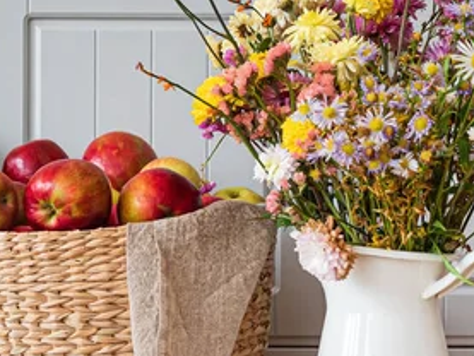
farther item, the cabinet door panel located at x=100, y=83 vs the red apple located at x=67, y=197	the cabinet door panel
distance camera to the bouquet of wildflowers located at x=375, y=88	5.0 feet
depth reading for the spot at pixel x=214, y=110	5.2 feet
